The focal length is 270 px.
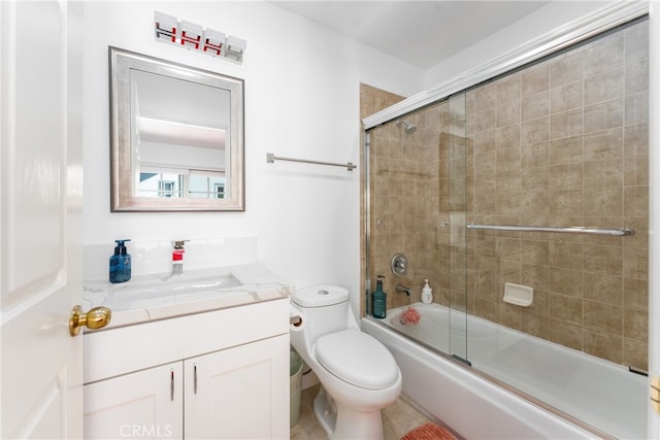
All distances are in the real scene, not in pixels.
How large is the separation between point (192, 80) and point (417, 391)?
2.10 meters

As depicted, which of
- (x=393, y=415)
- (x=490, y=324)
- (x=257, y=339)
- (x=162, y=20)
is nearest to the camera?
(x=257, y=339)

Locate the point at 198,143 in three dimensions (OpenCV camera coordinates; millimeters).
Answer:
(-690, -400, 1440)

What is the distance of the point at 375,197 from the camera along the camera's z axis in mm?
2053

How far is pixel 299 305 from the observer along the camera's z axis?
5.12 feet

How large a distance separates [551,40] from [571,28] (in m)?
0.07

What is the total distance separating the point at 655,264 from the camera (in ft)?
1.50

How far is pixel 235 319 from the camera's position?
1.00 m

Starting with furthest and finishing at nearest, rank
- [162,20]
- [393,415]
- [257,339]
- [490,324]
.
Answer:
[490,324] → [393,415] → [162,20] → [257,339]

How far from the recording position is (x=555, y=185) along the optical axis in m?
1.67

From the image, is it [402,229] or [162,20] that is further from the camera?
[402,229]

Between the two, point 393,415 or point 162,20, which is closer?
point 162,20

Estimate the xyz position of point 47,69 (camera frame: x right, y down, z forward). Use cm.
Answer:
(-47, -25, 45)

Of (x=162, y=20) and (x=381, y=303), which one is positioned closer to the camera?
(x=162, y=20)

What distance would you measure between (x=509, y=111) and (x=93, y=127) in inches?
91.6

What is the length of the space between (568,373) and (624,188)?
1.03 meters

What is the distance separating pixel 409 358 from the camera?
5.41ft

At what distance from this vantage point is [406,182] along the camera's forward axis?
204 cm

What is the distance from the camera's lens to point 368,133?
2.03 m

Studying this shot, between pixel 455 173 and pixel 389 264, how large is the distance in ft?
2.59

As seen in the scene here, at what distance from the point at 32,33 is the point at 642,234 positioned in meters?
2.18

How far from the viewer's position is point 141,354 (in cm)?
86

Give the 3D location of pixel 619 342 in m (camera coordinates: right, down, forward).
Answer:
(1.51, 0.64, 1.43)
